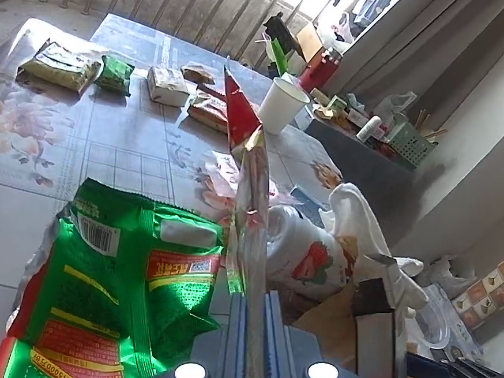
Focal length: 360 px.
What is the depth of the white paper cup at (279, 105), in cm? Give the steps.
Real span ≈ 6.4 cm
Endpoints: (266, 94), (294, 118)
Apparent span = √((294 - 266)² + (118 - 94)²) = 37 px
Distance from the camera = focal length × real span / apparent span = 360 × 6.4 / 37 = 62.3 cm
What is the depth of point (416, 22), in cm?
111.9
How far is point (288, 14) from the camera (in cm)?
200.9
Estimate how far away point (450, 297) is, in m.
1.52
